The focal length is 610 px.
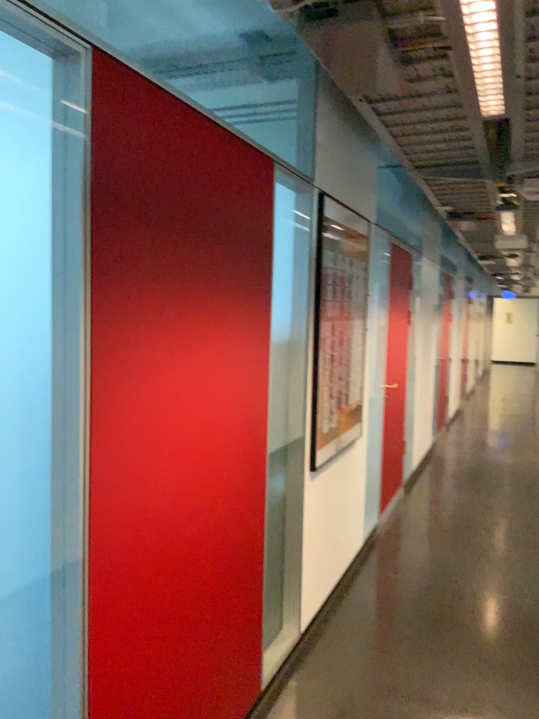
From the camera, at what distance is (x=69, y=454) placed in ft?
4.46

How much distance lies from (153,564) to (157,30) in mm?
2758

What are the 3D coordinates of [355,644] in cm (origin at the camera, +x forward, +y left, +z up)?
(290, -41, -135)

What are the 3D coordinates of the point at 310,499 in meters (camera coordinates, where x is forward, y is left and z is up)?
(2.97, -0.20, -0.68)

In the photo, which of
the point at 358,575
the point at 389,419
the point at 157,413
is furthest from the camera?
the point at 389,419

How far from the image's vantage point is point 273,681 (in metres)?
2.61

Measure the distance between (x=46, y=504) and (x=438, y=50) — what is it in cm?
157

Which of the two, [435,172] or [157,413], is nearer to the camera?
[157,413]

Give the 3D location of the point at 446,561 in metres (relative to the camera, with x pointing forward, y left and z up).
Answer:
(3.85, -1.12, -1.28)

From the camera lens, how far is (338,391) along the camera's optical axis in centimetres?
313

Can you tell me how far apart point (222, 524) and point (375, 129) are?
167cm

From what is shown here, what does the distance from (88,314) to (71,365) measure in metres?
0.12

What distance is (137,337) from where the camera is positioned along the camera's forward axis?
1528mm

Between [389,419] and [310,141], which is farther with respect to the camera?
[389,419]

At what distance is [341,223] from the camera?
10.3ft

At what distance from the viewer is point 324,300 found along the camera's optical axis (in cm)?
294

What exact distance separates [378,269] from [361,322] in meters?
0.57

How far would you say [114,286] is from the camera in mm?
1431

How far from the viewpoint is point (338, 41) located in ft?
5.00

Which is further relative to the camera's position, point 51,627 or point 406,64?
point 406,64

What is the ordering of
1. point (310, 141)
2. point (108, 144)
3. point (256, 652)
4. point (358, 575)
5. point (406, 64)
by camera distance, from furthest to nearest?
point (358, 575)
point (310, 141)
point (256, 652)
point (406, 64)
point (108, 144)

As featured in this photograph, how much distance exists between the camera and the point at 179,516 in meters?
1.77

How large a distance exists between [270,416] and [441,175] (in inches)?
64.5
